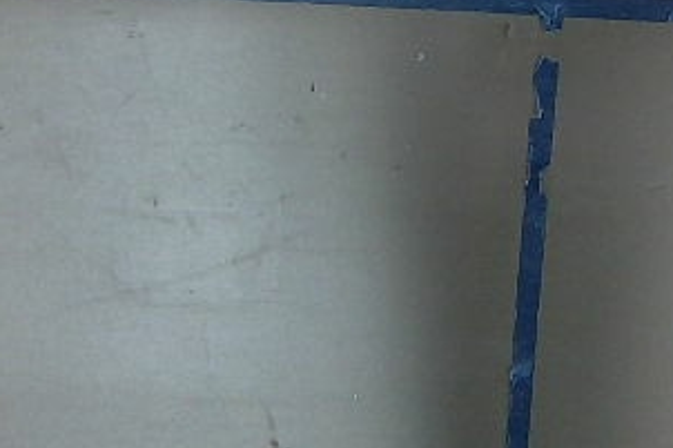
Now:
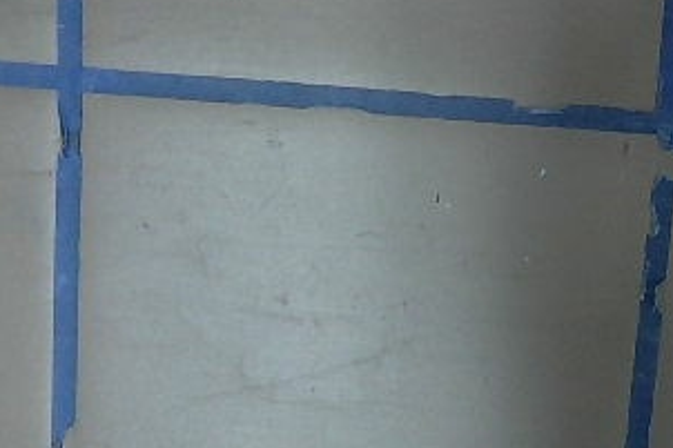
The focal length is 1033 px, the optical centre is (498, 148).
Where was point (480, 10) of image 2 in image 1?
out of view
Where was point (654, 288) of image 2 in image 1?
[538, 172]
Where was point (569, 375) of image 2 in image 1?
[456, 264]
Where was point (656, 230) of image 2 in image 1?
[539, 113]
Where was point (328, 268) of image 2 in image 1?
[200, 164]
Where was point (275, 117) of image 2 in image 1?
[133, 5]
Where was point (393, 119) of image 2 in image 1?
[261, 5]
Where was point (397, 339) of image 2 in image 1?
[277, 235]
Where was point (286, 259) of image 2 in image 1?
[154, 156]
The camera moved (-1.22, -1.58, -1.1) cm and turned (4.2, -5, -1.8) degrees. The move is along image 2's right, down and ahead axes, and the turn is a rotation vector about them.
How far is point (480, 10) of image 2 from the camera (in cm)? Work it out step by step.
Same point in image 1: out of view, so can't triangulate
Depth by eye ≈ 41.0 cm
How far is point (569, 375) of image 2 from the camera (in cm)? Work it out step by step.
Same point in image 1: (456, 264)
Lens distortion: small
Without the rotation = (456, 264) rotated by (-4.2, 5, 1.8) degrees = (541, 342)
Disparity in y = 342 - 375 = -33 px
Pixels from centre = 342 - 148 = 194 px
Depth = (focal length * move down - pixels from centre * move ahead) / disparity = (1033 * (-1.58) - 194 * (-1.1)) / (-33) = (-1632.14 - (-213.4)) / (-33) = -1418.74 / (-33) = 43.0 cm
